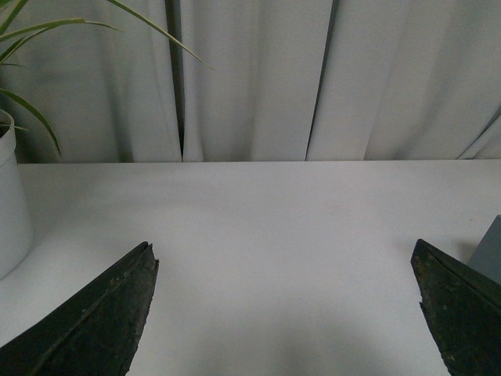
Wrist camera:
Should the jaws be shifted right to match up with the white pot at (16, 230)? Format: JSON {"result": false}
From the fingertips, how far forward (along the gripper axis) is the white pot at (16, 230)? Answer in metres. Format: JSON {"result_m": 0.175}
